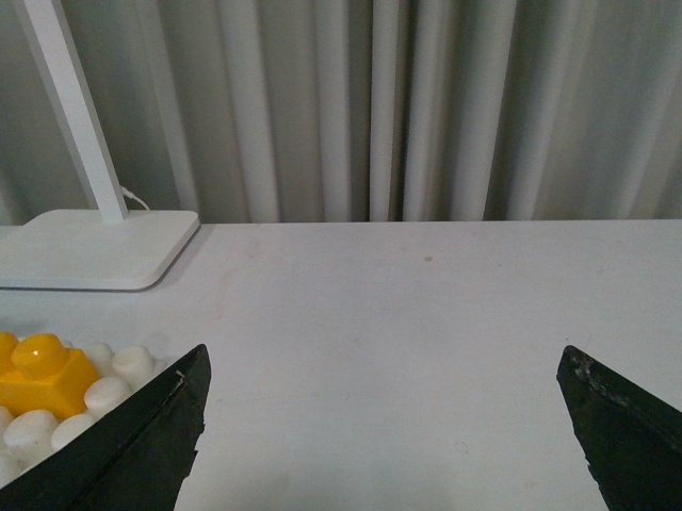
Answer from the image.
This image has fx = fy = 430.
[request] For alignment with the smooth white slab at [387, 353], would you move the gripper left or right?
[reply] The answer is right.
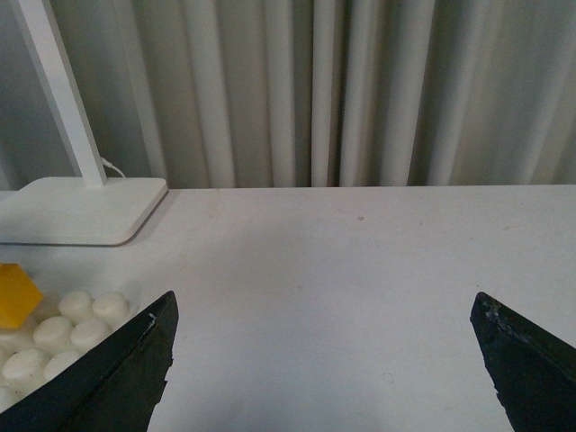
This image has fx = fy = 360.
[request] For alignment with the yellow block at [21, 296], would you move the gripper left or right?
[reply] The answer is left.
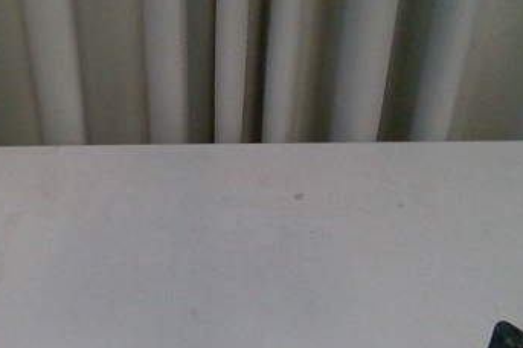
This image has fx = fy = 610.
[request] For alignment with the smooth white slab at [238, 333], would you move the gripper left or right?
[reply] The answer is right.
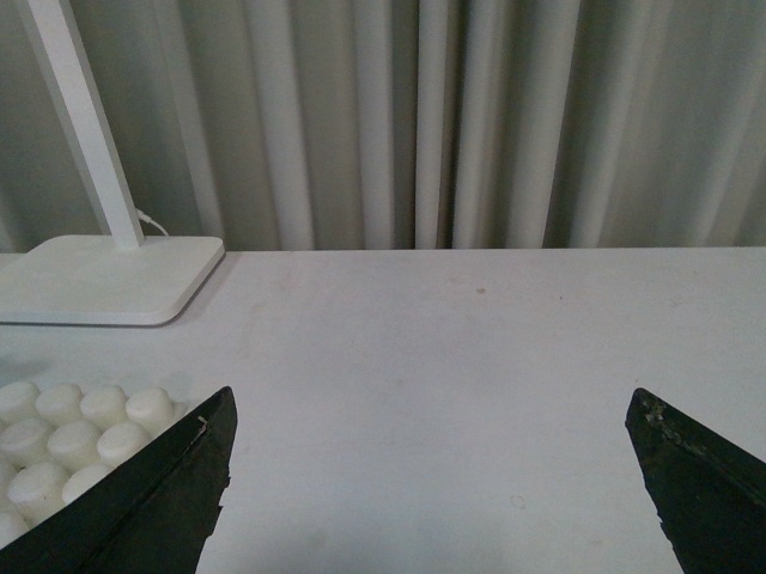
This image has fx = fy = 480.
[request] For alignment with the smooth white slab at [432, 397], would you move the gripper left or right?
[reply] The answer is right.
